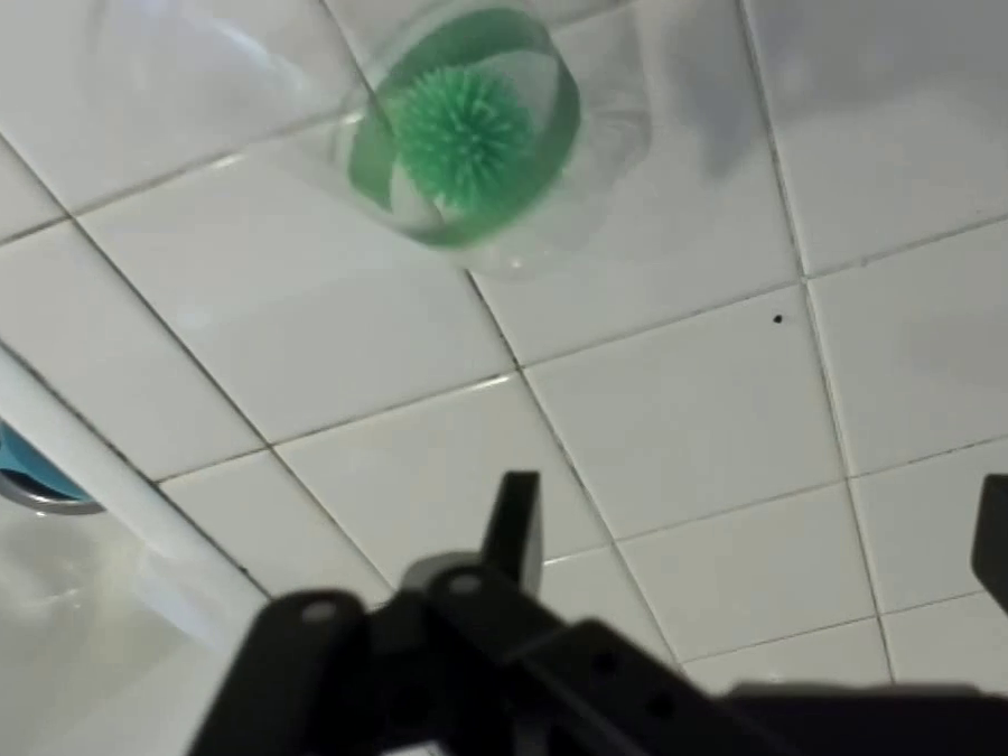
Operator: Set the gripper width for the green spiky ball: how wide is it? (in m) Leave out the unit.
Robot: 0.041
